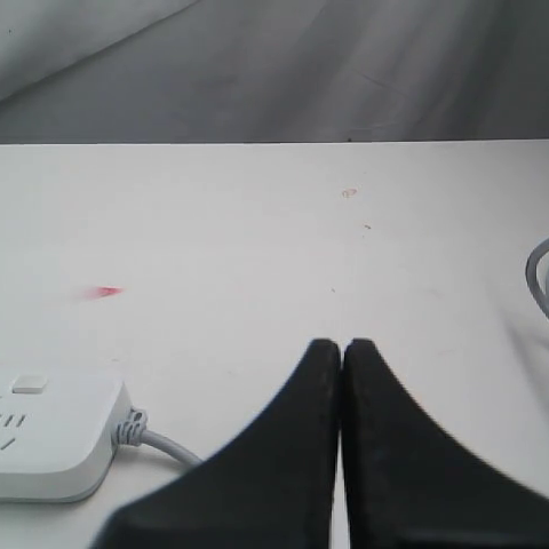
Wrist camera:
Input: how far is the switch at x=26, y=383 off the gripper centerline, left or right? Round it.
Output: Maybe 7 inches left.
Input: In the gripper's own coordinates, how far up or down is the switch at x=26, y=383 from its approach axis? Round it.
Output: Go 4 inches down.
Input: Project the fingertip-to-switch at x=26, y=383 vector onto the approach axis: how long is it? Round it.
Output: Around 7 inches forward.
